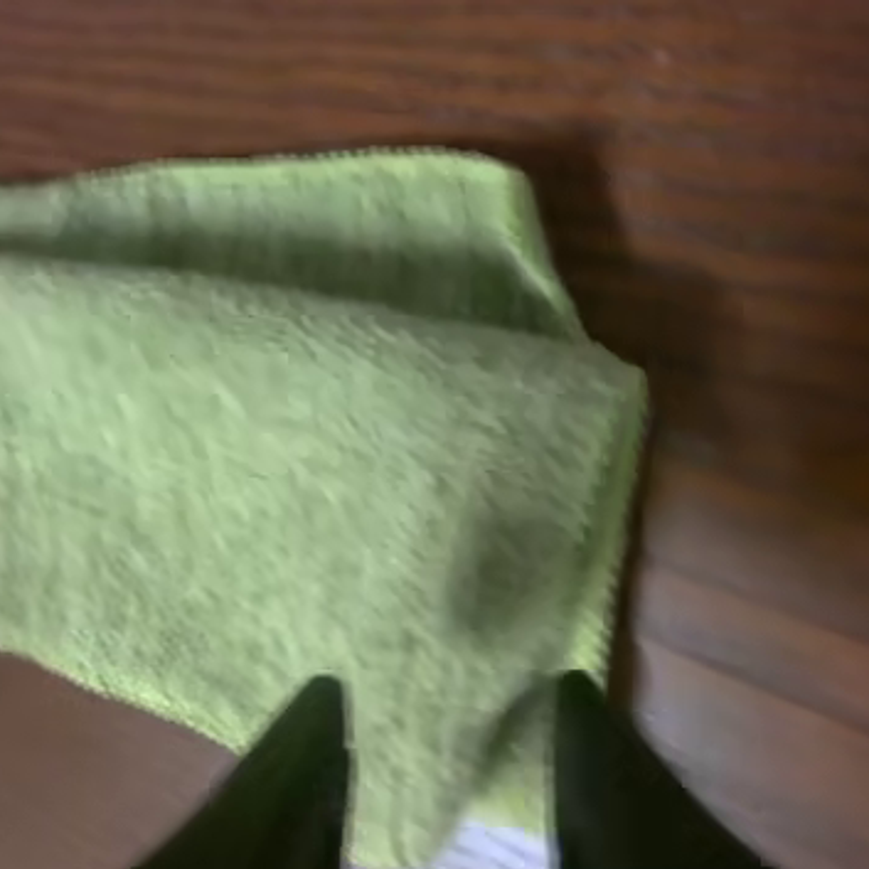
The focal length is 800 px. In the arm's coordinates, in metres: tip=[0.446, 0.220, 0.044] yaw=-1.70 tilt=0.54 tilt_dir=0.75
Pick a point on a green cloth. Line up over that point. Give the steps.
Green cloth: pixel (190, 417)
Where the gripper would land: (520, 651)
Error right in the image ≈ -0.067 m
Error up in the image ≈ 0.033 m
Image right, in the arm's axes = (cos(yaw), sin(yaw)) = (cos(-1.70), sin(-1.70)) = (-0.129, -0.992)
Image up, in the arm's axes = (-sin(yaw), cos(yaw)) = (0.992, -0.129)
Move = error right × image right + error up × image up = -0.067 × (-0.129, -0.992) + 0.033 × (0.992, -0.129) = (0.041, 0.062) m
Target = tip + move = (0.446, 0.220) + (0.041, 0.062) = (0.487, 0.282) m
Length of the move = √(0.041² + 0.062²) = 0.074 m
Already lined up (within 0.02 m)? 0.074 ≥ 0.02, so no
